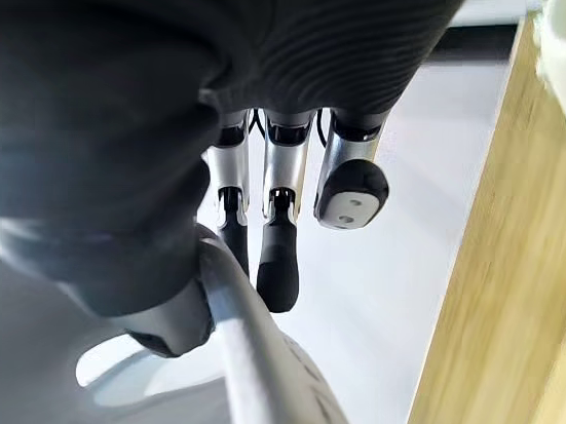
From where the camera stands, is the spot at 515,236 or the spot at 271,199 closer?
the spot at 271,199

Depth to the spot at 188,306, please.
7.5 cm

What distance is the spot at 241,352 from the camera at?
6.1 cm

